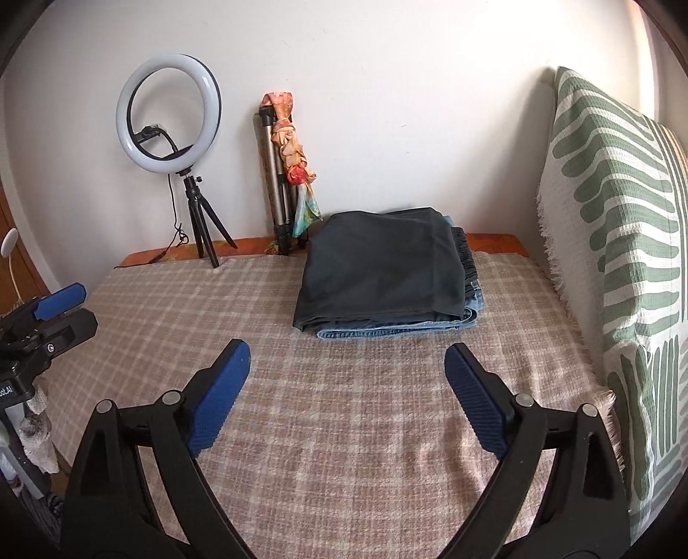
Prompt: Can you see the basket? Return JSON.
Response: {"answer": false}

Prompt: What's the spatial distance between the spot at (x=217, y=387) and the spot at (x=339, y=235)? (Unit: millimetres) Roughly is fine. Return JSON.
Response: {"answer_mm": 384}

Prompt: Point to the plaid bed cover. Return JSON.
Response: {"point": [365, 430]}

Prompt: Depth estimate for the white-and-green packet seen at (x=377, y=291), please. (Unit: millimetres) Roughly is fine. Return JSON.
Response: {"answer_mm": null}

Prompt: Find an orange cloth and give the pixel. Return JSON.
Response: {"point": [292, 153]}

